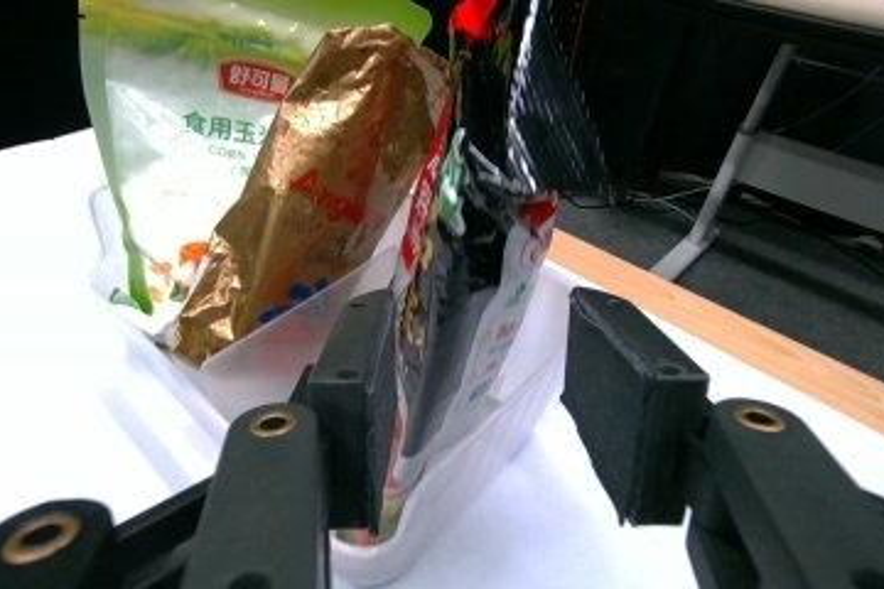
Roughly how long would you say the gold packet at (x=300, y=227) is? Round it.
About 14 cm.

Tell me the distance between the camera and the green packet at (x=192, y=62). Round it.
Estimated at 26 cm.

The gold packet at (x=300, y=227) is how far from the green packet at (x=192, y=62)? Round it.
11 cm

